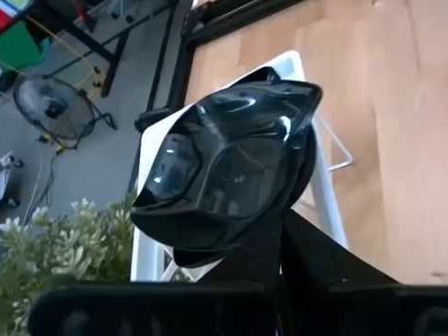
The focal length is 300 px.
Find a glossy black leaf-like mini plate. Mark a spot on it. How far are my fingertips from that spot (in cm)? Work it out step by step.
Where the fingertips would meet: at (279, 223), depth: about 11.0 cm
Glossy black leaf-like mini plate: at (221, 168), depth: about 13.4 cm
Ahead = object depth - fingertip depth = 13.4 - 11.0 = 2.4 cm
Right of the fingertips: about -2.3 cm
Down from the fingertips: about -2.0 cm
Distance = sqrt(ahead^2 + right^2 + down^2) = sqrt(2.4^2 + (-2.3)^2 + (-2.0)^2) = 3.9 cm
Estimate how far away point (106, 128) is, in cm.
243.0
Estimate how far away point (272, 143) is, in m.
0.132
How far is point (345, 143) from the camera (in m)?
0.321
